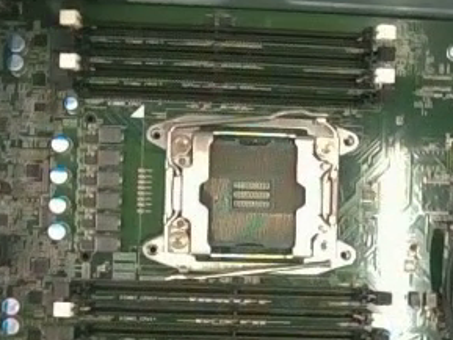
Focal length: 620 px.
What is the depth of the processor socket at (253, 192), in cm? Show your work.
Actual size ≈ 8.5 cm
Edge pixels: (165, 190), (337, 195)
Apparent size = sqrt((337 - 165)^2 + (195 - 190)^2) = 172 px
Distance from the camera = focal length * actual size / apparent size = 620 * 8.5 / 172 = 30.6 cm
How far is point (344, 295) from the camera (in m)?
0.31
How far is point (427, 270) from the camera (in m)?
0.31
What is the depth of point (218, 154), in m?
0.30
